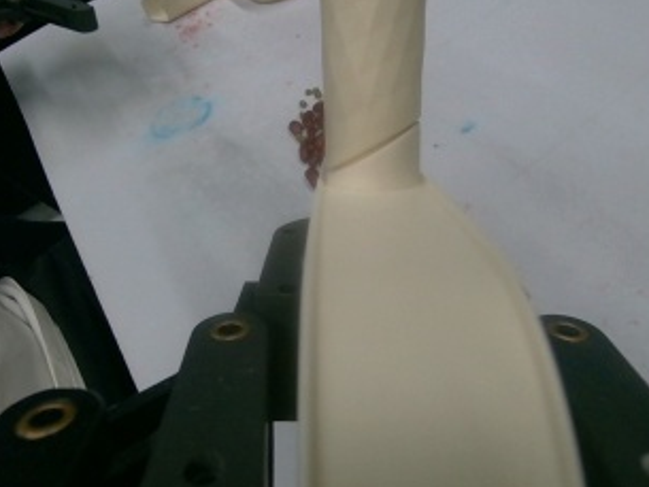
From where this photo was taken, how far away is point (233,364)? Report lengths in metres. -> approximately 0.066 m
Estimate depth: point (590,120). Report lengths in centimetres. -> approximately 25.2 cm
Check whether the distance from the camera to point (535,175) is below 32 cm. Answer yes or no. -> yes
